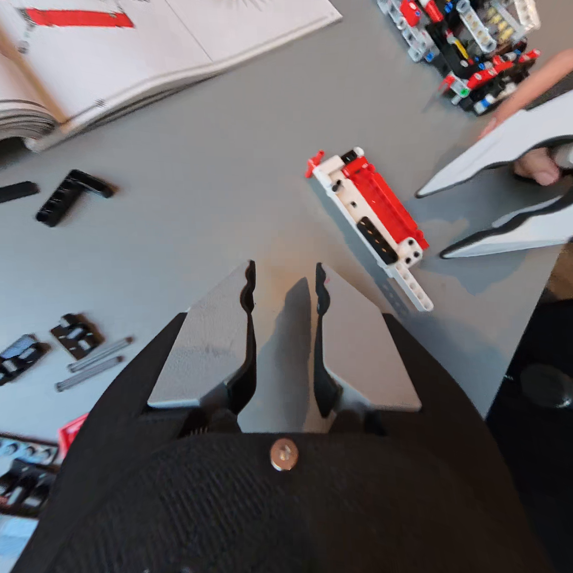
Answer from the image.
Of the spot at pixel <433, 10> and the spot at pixel <306, 383>, nearest the camera position is the spot at pixel <306, 383>.
Seen from the camera, the spot at pixel <218, 231> lies at a depth of 6.6 inches.
The estimated depth of the spot at pixel <27, 72> from the camera is 6.0 inches.
The distance from the camera to the spot at pixel <527, 359> is 8.1 inches.
In camera coordinates, the spot at pixel <192, 264> has a depth of 6.3 inches.
